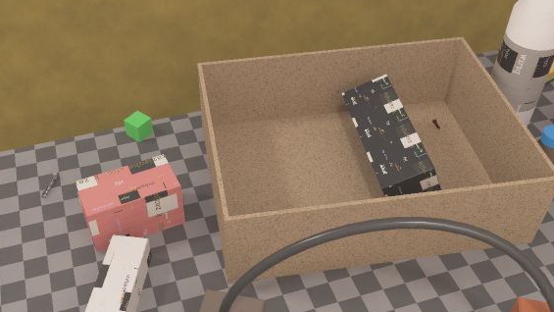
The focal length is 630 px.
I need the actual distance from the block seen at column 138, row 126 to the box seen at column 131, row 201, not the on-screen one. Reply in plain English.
The distance of the block seen at column 138, row 126 from the box seen at column 131, row 201 is about 19.9 cm.
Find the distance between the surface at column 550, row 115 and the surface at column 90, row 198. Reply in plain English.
A straight line from the surface at column 550, row 115 to the surface at column 90, row 198 would be 72.2 cm long.
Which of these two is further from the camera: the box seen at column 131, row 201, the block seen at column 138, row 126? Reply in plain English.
Of the pair the box seen at column 131, row 201 and the block seen at column 138, row 126, the one farther out is the block.
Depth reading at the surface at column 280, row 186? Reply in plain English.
The surface at column 280, row 186 appears at a camera distance of 89.9 cm.
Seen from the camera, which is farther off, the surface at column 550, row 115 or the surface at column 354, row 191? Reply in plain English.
Between the surface at column 354, row 191 and the surface at column 550, row 115, the one that lies farther from the camera is the surface at column 550, row 115.
